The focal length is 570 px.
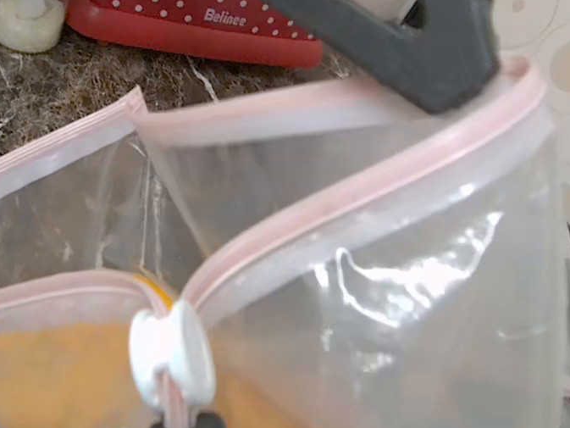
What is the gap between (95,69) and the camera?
46.7cm

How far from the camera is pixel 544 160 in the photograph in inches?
4.72

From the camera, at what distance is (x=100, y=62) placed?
47.6 cm

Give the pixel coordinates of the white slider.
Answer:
(170,350)

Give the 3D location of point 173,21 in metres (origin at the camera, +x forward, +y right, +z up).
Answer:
(0.488, -0.102, 0.163)

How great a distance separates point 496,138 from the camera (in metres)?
0.111

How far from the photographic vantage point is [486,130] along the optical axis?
0.111m

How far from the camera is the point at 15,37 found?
1.390 feet

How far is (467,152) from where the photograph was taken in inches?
4.35

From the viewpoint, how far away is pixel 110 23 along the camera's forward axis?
18.26 inches
